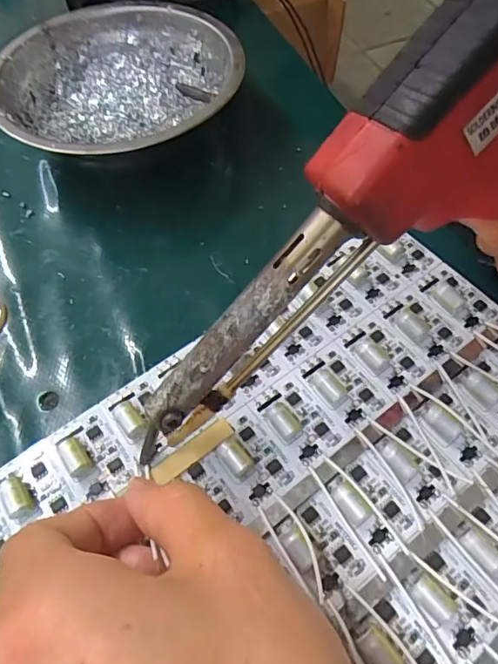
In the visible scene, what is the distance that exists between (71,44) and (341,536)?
0.30 meters

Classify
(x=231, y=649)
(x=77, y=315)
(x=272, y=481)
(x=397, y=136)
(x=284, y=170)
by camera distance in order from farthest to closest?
(x=284, y=170) > (x=77, y=315) > (x=272, y=481) > (x=397, y=136) > (x=231, y=649)

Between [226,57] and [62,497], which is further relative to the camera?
[226,57]

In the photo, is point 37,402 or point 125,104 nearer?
point 37,402

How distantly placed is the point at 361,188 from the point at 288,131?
0.16m

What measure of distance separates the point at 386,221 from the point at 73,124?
20.8cm

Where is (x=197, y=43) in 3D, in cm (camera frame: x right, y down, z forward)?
(-3.0, -16.7, 27.6)

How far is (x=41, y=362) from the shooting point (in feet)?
0.67

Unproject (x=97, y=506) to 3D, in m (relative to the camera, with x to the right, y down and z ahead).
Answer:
(-0.046, 0.053, 0.149)

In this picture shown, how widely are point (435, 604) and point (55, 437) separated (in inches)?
5.48

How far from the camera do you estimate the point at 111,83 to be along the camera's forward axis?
0.888 feet

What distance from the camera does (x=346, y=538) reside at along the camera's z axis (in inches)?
6.50

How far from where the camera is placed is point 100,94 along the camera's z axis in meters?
0.27

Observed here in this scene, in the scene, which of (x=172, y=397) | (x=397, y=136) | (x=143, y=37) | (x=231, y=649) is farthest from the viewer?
(x=143, y=37)

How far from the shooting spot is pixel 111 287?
0.22m

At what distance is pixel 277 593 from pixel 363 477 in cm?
7.8

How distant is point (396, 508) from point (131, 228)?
0.17m

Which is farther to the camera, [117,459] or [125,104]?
[125,104]

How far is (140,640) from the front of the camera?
3.49 inches

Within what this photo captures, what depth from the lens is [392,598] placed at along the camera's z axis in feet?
0.51

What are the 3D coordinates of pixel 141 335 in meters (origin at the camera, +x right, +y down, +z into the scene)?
(-0.046, 0.002, 0.207)

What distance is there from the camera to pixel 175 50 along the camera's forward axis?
28.6 centimetres

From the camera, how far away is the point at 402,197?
0.417 feet
